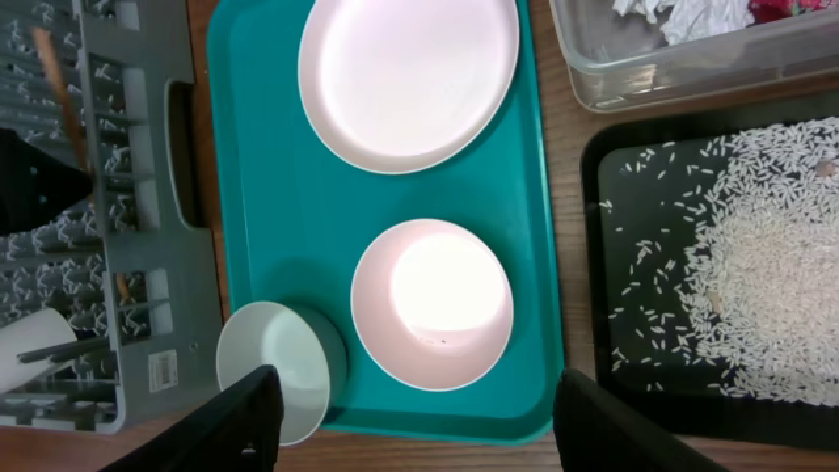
distance left right from fingers to the pink bowl at pixel <433, 295>? Use cm. Answer: right: 1.2
distance left right from fingers to the tray at pixel <310, 207>? Use cm. Answer: left: 9.8
Robot, how far forward along the gripper's pointing direction is the tray at pixel <310, 207> from your fingertips? Use cm. Answer: 29.1
30 centimeters forward along the gripper axis — would that still leave it short of the pink bowl at pixel <433, 295>? Answer: No.
